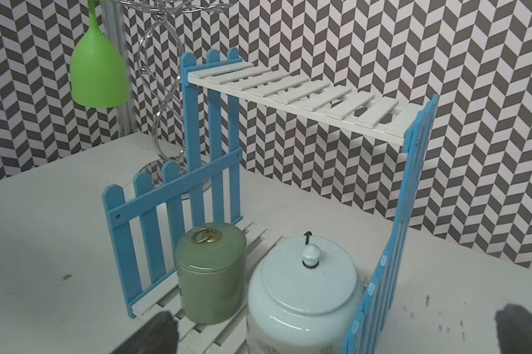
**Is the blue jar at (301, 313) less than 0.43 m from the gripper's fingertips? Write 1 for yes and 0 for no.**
1

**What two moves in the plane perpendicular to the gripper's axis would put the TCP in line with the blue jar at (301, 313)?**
0.017 m left / 0.175 m down

